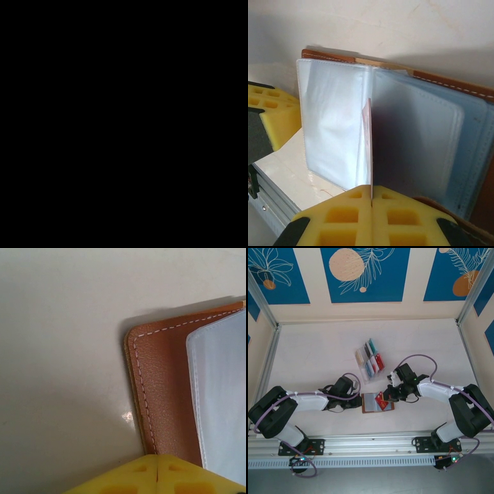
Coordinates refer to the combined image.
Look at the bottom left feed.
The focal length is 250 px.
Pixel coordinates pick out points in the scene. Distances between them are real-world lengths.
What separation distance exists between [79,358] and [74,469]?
0.035 metres

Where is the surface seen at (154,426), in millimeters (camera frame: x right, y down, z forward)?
(12, 20, 89)

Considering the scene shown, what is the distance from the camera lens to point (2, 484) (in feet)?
0.232

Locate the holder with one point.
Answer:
(167,380)

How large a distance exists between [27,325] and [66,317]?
0.033 ft

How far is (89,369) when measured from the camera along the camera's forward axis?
0.078 meters

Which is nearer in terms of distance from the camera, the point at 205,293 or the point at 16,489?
the point at 16,489

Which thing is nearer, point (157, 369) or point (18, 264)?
point (18, 264)

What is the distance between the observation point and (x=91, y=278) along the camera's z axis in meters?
0.074

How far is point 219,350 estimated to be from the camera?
3.76 inches

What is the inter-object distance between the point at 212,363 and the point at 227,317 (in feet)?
0.064

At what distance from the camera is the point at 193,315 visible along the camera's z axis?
0.091 meters

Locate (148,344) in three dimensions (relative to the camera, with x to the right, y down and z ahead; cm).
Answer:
(0.9, -0.9, 8.3)

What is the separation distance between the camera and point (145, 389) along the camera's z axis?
0.085 m

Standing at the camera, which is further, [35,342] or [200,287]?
[200,287]

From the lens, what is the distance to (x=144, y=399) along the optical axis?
8.6 centimetres

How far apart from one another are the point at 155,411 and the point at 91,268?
0.165ft

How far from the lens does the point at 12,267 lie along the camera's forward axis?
2.53 inches
